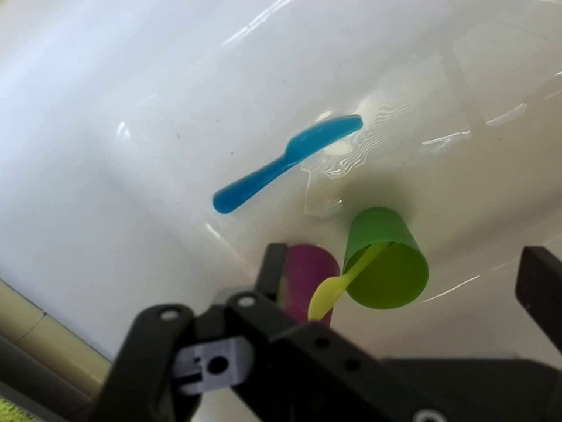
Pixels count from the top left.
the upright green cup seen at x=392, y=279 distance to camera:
0.41 m
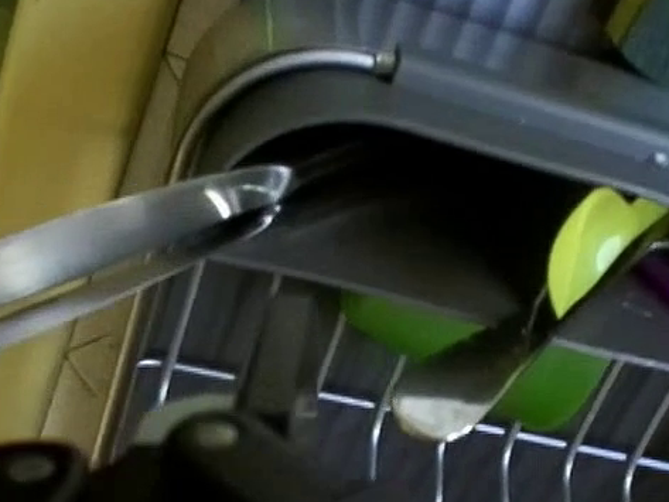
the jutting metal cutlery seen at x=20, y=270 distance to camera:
0.23 m
